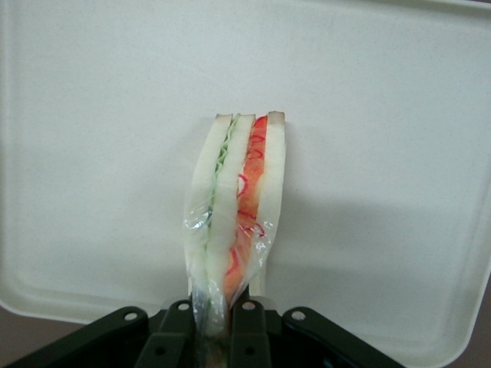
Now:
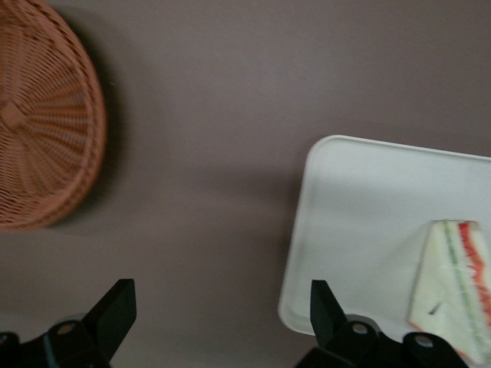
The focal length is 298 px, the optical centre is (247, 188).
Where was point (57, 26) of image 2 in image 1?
out of view
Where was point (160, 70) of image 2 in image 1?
out of view
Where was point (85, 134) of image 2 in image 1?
out of view
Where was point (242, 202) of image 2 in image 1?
out of view
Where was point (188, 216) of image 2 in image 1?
out of view
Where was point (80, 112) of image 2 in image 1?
out of view
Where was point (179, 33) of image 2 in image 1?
out of view
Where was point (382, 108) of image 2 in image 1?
out of view
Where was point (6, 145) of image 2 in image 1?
out of view
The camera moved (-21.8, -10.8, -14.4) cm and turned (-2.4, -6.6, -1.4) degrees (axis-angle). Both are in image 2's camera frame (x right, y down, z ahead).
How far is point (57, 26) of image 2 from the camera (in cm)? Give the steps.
Same point in image 1: out of view, so can't triangulate
Estimated depth ≈ 31.4 cm
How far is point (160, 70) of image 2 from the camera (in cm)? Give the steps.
Same point in image 1: out of view, so can't triangulate
Estimated depth ≈ 36.1 cm
